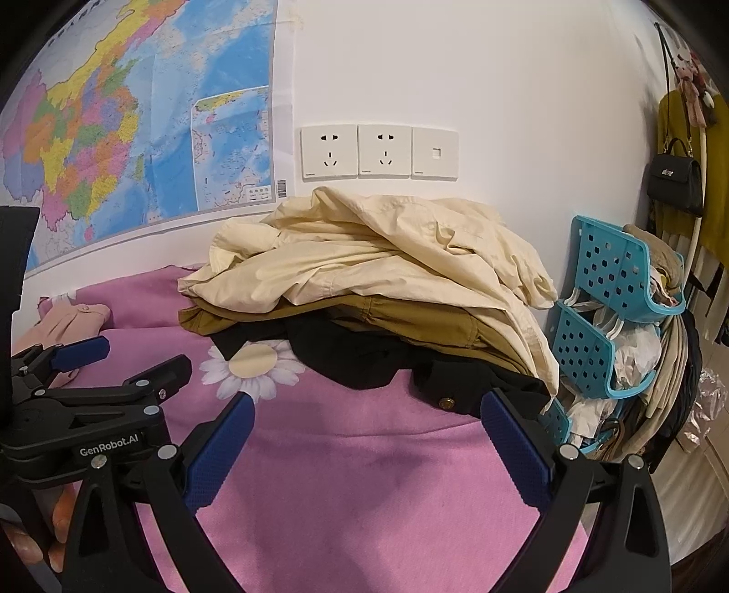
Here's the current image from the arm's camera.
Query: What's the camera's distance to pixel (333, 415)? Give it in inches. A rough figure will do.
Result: Approximately 10 in.
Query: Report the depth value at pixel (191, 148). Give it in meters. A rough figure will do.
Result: Approximately 0.32 m.
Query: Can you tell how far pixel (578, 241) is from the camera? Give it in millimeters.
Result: Approximately 524 mm.
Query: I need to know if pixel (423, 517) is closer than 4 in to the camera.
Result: No.
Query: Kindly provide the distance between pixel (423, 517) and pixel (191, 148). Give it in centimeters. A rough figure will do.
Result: Approximately 55 cm.
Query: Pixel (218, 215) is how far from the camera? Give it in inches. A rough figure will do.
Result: Approximately 15 in.
